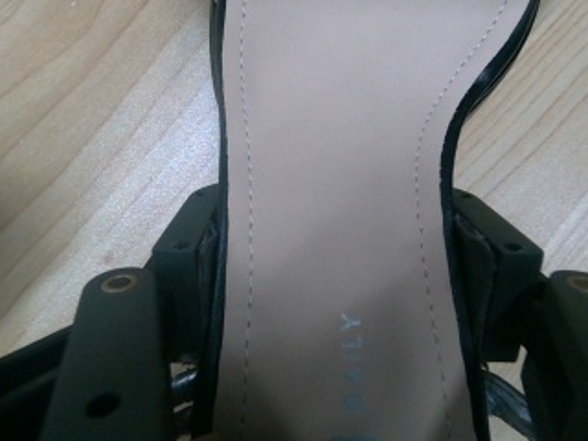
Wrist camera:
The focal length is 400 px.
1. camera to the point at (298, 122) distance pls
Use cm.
9 centimetres or so.
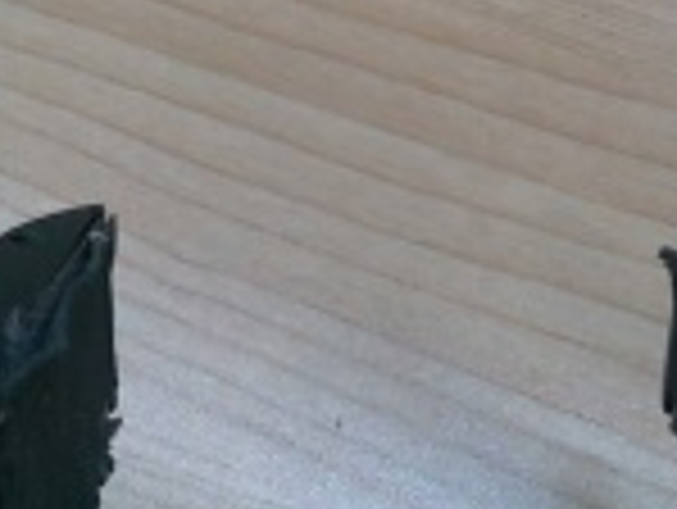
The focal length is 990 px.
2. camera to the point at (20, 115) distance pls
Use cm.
17 centimetres or so.
